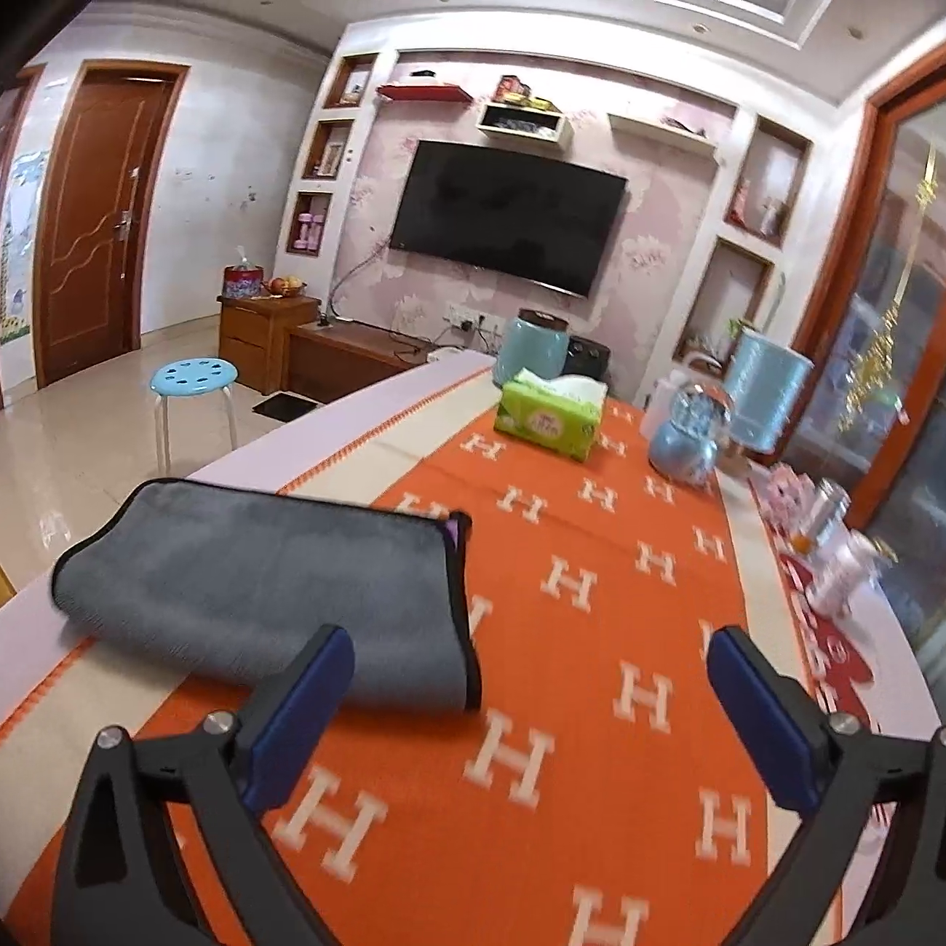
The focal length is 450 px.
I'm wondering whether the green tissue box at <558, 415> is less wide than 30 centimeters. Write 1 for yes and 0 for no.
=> 1
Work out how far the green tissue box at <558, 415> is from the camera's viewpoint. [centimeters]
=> About 57.6 centimeters
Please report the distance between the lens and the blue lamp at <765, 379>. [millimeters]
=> About 657 millimeters
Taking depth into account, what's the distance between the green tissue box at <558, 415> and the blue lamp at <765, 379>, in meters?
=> About 0.380 meters
